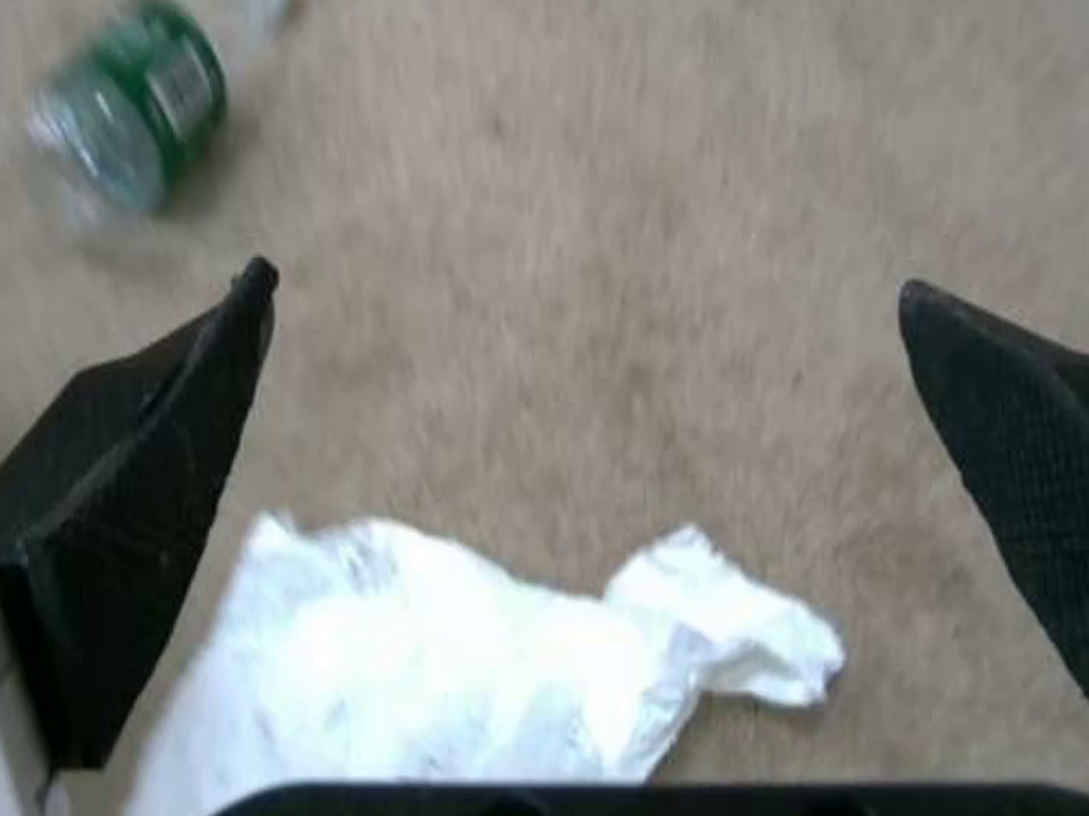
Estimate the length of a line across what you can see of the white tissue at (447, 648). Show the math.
True span ~ 18.0 cm
Endpoints: (175, 690), (788, 596)
Span in the image = sqrt((788 - 175)**2 + (690 - 596)**2) = 620 px
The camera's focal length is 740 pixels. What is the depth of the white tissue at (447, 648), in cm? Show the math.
Depth = focal length * true span / span in the image = 740 * 18.0 / 620 = 21.5 cm
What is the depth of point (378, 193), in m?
0.315
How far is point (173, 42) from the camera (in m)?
0.320
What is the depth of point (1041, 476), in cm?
8.9
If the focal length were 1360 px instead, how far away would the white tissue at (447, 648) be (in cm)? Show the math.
Depth = focal length * true span / span in the image = 1360 * 18.0 / 620 = 39.5 cm
